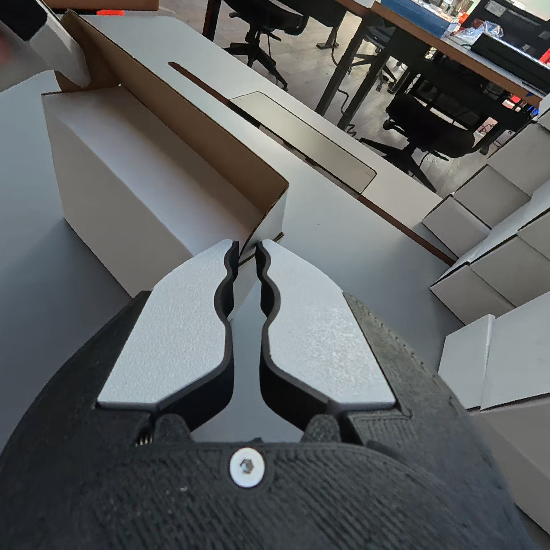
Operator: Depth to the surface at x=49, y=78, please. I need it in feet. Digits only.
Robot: 1.0
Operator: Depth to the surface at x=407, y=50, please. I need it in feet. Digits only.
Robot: 4.4
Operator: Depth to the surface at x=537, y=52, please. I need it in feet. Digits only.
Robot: 5.5
